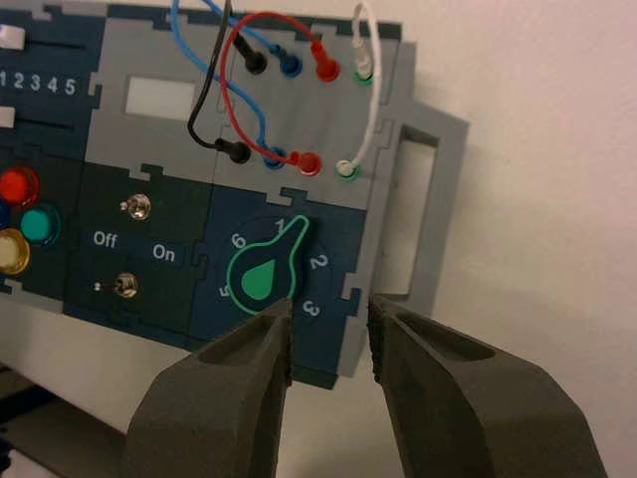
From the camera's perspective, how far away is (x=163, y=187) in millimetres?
275

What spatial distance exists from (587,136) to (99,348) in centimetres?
44.0

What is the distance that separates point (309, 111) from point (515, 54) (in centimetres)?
17.0

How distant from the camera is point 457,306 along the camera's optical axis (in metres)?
0.32

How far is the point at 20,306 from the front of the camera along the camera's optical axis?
40.7 centimetres

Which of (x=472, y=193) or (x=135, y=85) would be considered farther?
(x=472, y=193)

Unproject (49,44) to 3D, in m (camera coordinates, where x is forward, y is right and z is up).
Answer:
(0.291, -0.190, 0.138)

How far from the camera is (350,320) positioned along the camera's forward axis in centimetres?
25.0

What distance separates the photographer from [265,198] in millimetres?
261

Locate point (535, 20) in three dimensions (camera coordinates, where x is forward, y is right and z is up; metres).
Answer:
(0.307, 0.158, 0.159)

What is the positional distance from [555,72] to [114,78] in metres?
0.31

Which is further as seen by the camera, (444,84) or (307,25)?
(444,84)

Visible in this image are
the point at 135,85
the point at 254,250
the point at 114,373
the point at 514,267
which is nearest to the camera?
the point at 254,250

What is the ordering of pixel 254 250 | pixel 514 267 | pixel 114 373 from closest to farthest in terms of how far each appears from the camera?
pixel 254 250, pixel 514 267, pixel 114 373

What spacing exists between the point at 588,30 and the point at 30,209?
41.7cm

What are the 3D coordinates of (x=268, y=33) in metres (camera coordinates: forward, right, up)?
(0.258, -0.031, 0.127)

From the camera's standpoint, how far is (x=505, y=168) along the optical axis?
31.2 cm

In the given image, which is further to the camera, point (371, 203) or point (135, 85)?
point (135, 85)

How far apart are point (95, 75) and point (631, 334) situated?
0.41 m

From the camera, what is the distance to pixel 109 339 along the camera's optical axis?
386 mm

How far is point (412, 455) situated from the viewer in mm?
105

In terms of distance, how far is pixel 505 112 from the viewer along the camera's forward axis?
312 mm

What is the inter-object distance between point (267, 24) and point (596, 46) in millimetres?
231
